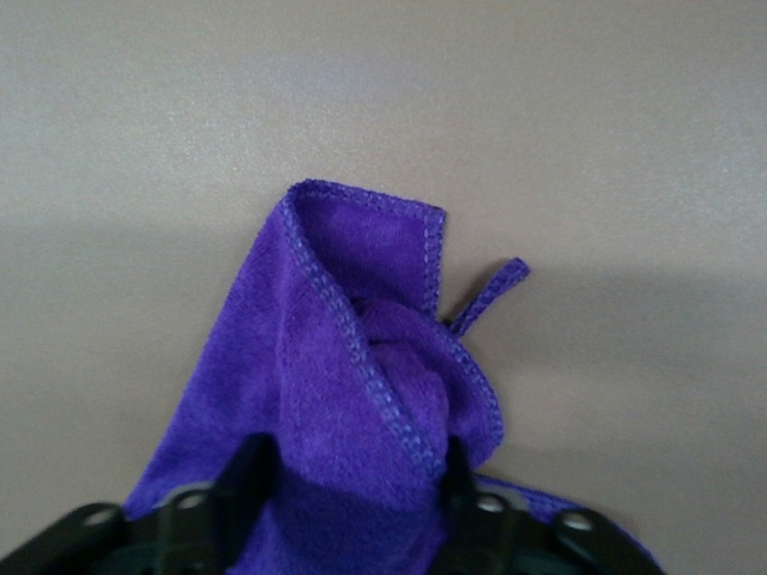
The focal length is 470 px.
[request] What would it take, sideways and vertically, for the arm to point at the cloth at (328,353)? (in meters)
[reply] Left by 0.005m, then up by 0.047m
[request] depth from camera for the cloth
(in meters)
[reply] 0.124m
